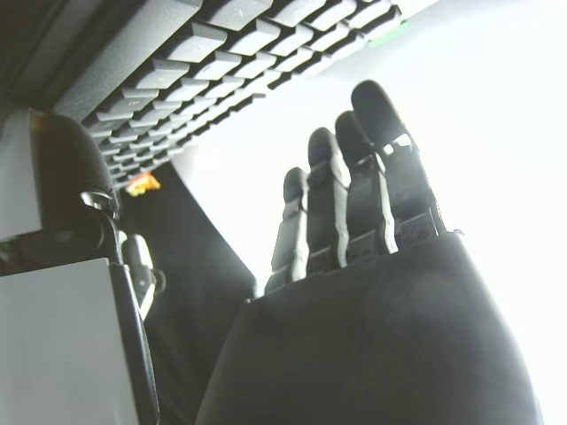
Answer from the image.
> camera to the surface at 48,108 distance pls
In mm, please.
94 millimetres
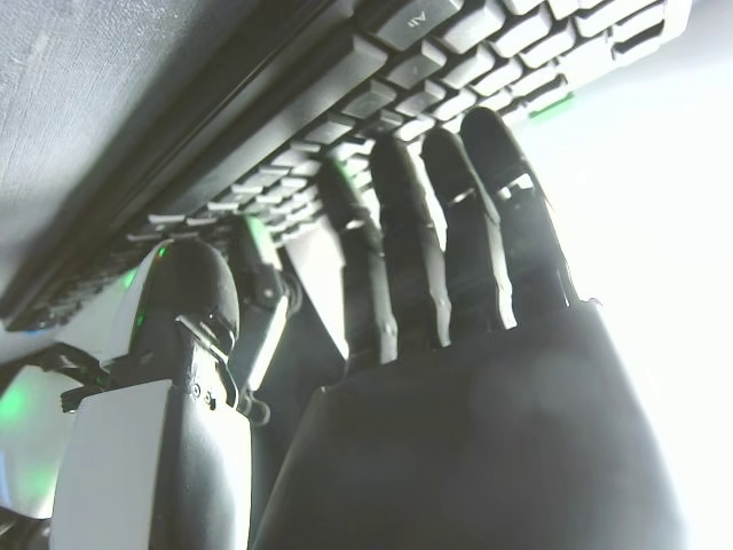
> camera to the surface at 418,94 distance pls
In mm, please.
137 millimetres
